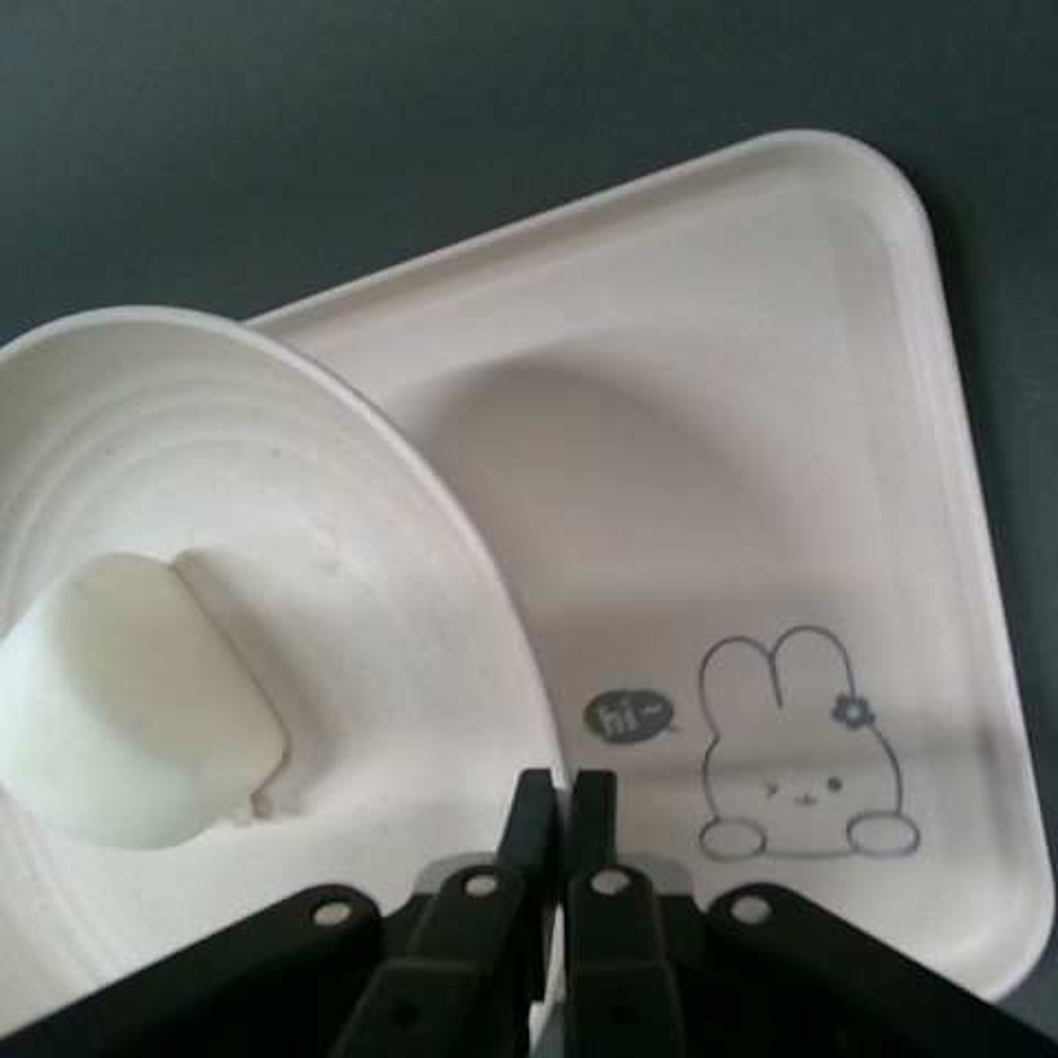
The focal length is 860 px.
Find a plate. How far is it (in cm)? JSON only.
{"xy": [336, 508], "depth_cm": 18.0}
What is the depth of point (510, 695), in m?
0.169
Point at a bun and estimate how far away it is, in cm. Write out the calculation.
Pixel: (113, 706)
Edge pixels: (34, 602), (202, 832)
Span in pixels = sqrt((202 - 34)**2 + (832 - 602)**2) = 285 px
True span ~ 5.5 cm
Distance = focal length * true span / span in pixels = 860 * 5.5 / 285 = 16.6 cm
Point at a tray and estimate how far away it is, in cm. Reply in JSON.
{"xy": [779, 400], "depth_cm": 21.3}
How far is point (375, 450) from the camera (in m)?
0.173
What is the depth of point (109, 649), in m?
0.162
